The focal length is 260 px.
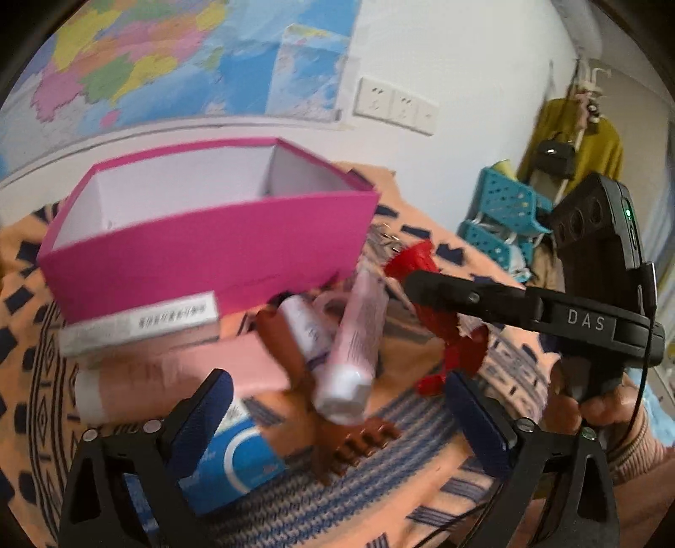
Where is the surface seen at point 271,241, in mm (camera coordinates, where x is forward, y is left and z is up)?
(204, 54, 44)

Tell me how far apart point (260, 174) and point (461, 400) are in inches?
16.37

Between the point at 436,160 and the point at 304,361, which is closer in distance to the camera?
the point at 304,361

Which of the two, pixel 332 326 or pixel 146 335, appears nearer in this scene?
pixel 146 335

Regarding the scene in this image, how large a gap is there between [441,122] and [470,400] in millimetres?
704

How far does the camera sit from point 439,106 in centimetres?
49.5

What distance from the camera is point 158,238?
5.77 inches

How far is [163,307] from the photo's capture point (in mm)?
139

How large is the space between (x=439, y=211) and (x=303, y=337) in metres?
0.741

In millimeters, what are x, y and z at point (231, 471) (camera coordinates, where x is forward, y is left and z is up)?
(116, 61, -101)

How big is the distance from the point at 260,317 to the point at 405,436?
156 mm

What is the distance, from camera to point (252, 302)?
0.243m

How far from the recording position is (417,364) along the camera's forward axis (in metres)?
0.238

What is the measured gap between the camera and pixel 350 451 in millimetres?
148

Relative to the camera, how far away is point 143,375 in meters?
0.135

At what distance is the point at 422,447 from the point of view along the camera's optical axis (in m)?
0.174
